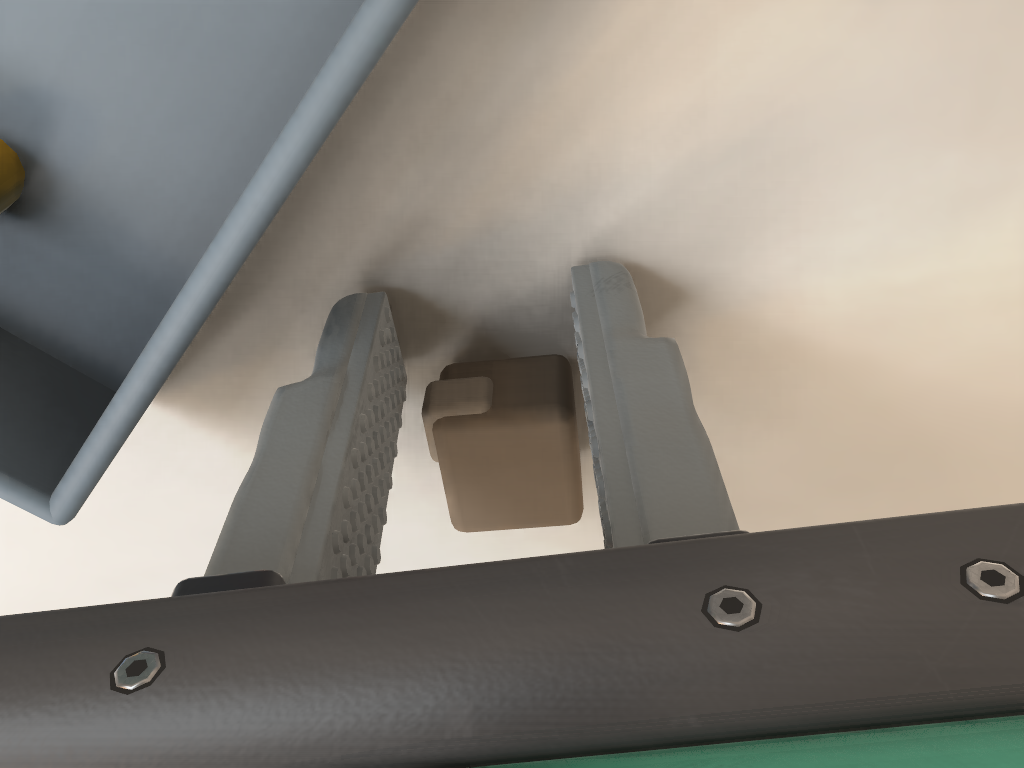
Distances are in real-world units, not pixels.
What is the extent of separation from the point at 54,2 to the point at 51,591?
141mm

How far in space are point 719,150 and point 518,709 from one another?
110 millimetres

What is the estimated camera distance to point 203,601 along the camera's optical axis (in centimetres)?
8.0

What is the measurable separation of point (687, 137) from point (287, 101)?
6.6 centimetres

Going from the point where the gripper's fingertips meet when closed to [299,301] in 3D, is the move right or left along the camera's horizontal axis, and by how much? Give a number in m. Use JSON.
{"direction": "left", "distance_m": 0.036}

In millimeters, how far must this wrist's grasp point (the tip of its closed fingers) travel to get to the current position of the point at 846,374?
72

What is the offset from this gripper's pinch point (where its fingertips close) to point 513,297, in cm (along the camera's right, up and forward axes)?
(0.5, 0.5, 0.0)

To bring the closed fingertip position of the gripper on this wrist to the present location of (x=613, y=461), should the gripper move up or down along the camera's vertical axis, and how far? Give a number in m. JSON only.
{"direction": "down", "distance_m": 0.021}

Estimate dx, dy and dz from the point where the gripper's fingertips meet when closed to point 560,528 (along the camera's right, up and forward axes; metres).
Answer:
(0.016, -0.044, 0.032)

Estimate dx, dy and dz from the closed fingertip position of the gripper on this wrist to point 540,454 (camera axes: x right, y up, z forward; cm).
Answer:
(1.0, -2.4, -0.7)

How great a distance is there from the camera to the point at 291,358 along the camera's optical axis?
0.173 metres

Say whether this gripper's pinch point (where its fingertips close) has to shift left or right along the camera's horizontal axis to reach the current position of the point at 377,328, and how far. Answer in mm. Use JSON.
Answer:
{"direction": "left", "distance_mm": 18}

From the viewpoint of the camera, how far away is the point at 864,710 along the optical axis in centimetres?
6.2

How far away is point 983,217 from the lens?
154 millimetres

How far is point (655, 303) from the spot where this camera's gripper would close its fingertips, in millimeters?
32

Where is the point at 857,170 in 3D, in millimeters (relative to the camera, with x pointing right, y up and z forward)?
(59, 37, 150)

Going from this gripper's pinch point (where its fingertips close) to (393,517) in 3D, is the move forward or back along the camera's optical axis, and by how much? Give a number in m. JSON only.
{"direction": "forward", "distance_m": 0.031}

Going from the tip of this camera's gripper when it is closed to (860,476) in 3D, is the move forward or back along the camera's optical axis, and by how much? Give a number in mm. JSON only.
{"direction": "forward", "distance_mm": 21}

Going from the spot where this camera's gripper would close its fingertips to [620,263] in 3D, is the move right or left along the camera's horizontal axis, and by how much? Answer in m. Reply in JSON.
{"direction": "right", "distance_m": 0.025}

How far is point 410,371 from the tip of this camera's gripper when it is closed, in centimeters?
2.0
